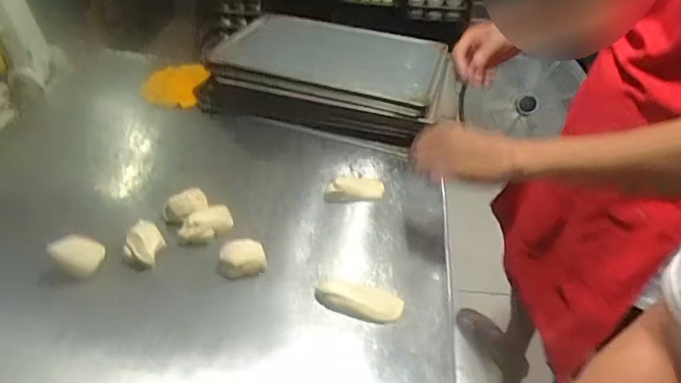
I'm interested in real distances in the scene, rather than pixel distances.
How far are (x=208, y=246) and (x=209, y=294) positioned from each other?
0.085 meters

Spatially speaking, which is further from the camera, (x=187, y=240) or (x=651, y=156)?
(x=187, y=240)

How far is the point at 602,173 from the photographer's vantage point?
60.4 cm

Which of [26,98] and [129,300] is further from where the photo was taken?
[26,98]

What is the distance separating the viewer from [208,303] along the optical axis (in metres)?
0.830

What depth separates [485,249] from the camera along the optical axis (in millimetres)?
1576

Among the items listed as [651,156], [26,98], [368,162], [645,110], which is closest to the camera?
[651,156]

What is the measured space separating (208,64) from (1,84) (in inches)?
19.61

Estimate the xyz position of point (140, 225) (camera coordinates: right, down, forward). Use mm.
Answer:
(-295, 50, 763)

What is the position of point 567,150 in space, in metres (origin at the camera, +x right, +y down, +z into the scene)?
(0.273, -0.050, 0.625)

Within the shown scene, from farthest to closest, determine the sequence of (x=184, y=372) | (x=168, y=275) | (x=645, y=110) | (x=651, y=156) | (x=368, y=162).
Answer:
(x=368, y=162) → (x=184, y=372) → (x=168, y=275) → (x=645, y=110) → (x=651, y=156)

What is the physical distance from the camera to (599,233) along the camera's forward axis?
80.3 cm

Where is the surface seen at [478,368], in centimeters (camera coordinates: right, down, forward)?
(40.9, 52.4, 153.3)

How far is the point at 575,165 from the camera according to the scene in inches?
24.14

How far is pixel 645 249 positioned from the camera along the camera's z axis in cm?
77.3

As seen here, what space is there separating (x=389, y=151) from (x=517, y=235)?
29.5cm

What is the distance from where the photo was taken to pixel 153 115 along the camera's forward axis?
41.98 inches

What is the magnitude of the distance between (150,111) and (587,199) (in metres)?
0.841

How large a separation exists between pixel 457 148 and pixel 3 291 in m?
1.028

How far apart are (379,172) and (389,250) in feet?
0.651

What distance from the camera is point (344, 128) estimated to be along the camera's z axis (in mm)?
1029

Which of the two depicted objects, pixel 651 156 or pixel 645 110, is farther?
pixel 645 110

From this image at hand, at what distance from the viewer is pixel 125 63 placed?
119.3 cm
